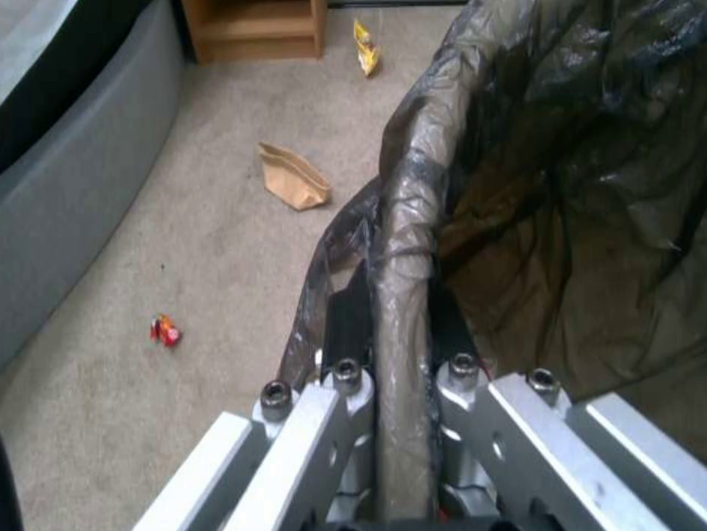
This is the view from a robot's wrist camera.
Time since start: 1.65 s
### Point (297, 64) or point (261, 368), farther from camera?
Point (297, 64)

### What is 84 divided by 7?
84 divided by 7 is 12.

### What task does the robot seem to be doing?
It seems to be tidying up litter from the floor into a bag.

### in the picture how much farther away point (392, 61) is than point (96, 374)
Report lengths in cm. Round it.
52 centimetres

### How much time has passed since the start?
1.65 seconds have passed since the start.

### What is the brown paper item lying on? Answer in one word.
Carpet

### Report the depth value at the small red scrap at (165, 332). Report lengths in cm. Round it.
65 centimetres

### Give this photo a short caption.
Gripper at the edge of a plastic bag

